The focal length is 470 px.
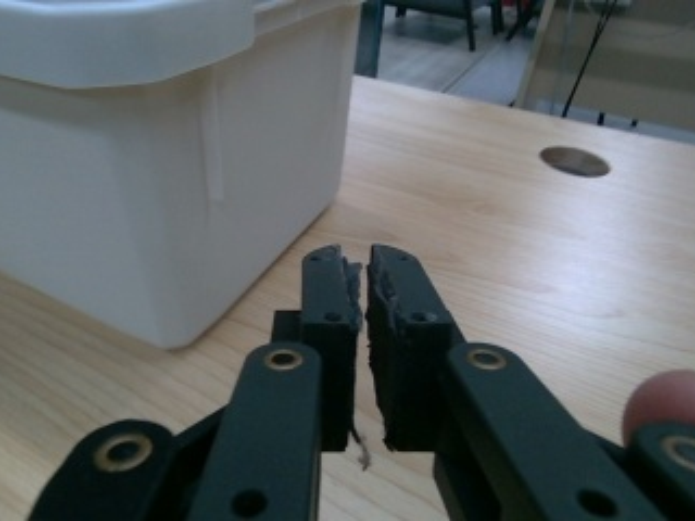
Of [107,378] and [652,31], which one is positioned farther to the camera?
[652,31]

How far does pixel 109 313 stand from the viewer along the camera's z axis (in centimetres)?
18.9

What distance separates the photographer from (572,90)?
4.403ft

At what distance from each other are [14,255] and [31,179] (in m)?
0.065

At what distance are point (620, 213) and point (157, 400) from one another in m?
0.289

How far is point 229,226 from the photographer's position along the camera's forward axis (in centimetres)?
18.7

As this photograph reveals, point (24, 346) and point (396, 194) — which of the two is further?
point (396, 194)

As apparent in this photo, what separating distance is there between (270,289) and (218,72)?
0.109 m

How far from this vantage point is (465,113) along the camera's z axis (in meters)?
0.420

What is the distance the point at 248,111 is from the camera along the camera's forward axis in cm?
17.1

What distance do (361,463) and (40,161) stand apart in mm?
148

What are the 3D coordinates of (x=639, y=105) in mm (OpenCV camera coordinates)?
(776, -414, 1300)

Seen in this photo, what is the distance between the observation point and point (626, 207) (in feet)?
1.031

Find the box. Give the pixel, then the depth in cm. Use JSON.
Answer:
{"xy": [98, 142], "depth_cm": 13.0}

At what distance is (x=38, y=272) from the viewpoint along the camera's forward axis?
199 mm

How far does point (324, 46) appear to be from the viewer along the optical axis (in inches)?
8.27

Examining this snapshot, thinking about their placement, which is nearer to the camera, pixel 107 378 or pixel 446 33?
pixel 107 378

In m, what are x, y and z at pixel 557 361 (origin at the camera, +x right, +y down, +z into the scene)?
(0.089, 0.043, 0.207)
